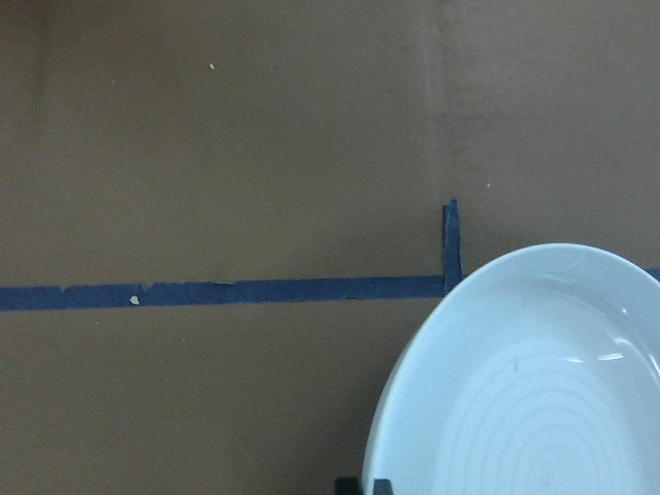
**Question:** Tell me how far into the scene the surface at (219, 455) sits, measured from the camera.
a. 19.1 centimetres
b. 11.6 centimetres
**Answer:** a

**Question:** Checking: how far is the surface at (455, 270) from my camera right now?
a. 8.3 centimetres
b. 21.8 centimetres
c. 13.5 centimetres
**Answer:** b

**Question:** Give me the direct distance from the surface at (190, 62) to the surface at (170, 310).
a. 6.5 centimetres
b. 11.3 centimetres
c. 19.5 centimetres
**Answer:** b

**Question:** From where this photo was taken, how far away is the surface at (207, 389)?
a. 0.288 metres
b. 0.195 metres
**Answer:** b

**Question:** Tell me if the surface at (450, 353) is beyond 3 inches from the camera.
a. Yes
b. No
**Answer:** a

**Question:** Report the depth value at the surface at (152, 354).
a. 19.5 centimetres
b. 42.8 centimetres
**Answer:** a

